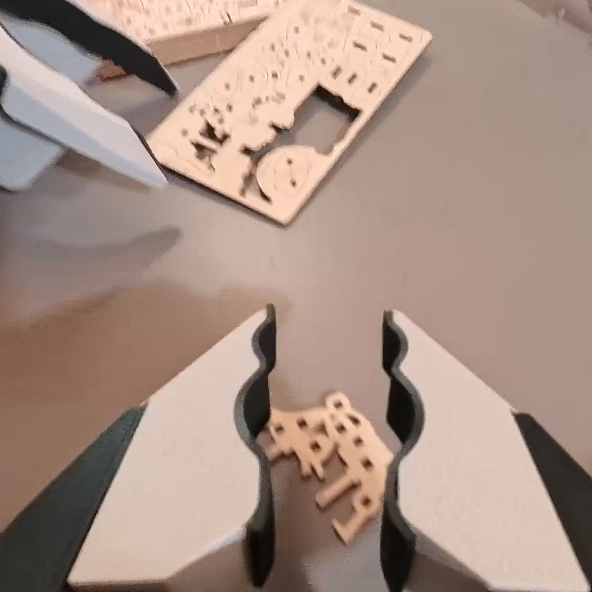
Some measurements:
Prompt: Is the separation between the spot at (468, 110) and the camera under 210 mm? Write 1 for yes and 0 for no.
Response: 0

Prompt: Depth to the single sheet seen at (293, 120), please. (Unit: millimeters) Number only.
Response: 269

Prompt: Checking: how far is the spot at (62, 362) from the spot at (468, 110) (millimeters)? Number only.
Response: 248

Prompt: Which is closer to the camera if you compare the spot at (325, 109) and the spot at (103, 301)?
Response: spot at (103, 301)

